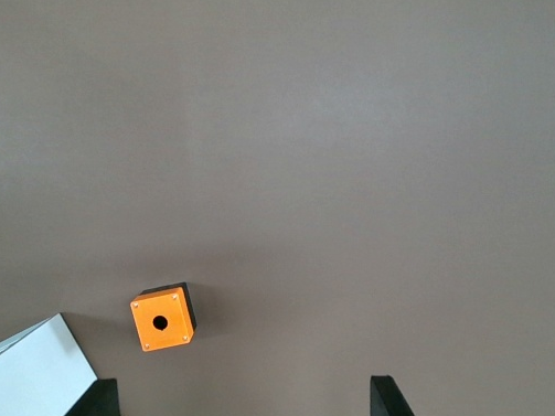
The image puts the cabinet near x=18, y=394 at a depth of 49 centimeters.
Judging by eye, the spot at pixel x=248, y=127 is 65 centimeters from the camera.
From the lens, the spot at pixel x=177, y=332 is about 61 centimeters away.
The spot at pixel x=276, y=333 sits 68 centimeters from the camera.
The estimated depth of the spot at pixel x=484, y=327 from the camera is 68 centimeters.
